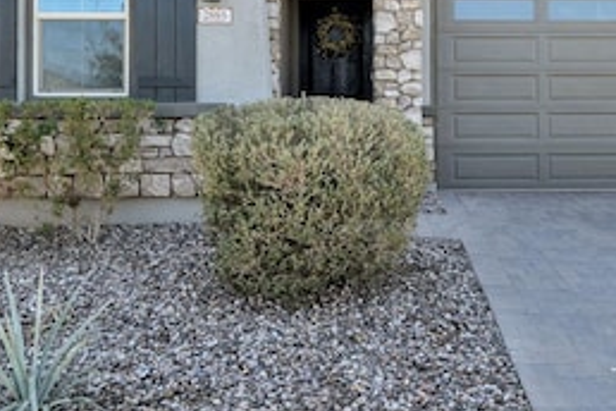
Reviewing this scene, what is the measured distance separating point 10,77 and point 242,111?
3336 millimetres

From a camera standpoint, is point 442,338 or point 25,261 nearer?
point 442,338

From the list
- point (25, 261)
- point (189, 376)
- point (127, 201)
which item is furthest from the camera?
point (127, 201)

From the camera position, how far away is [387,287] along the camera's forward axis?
5.33 m

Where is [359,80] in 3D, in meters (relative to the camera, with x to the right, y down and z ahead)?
(0.81, -1.97, 11.49)

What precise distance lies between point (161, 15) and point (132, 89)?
79cm

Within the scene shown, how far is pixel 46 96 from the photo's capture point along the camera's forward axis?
768cm

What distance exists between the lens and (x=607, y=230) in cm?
730

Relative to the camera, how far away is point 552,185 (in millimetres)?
9451

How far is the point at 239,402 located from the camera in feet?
12.8

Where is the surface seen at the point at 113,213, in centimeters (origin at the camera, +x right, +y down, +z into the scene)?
(-186, 4, 759)

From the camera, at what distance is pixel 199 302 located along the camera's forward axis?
17.2 feet

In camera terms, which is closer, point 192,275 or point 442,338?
point 442,338

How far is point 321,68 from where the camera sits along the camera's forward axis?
37.6 ft

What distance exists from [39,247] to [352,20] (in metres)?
6.21

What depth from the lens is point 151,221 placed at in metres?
7.67

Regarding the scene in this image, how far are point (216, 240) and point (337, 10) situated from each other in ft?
22.7

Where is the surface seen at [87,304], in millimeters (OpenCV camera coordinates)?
(-1442, 624, 5306)

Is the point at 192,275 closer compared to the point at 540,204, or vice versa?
the point at 192,275

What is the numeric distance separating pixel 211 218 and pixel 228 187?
299 millimetres

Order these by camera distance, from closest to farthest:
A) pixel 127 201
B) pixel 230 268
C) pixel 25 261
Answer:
pixel 230 268 → pixel 25 261 → pixel 127 201

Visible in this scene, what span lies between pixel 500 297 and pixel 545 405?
1583 mm

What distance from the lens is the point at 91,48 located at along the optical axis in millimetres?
7666
